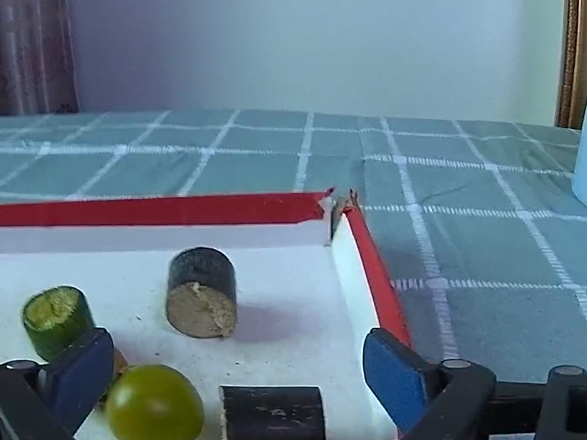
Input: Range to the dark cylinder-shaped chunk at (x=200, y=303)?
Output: 0.236 metres
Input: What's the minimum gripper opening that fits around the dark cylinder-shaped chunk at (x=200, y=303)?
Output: 0.032 metres
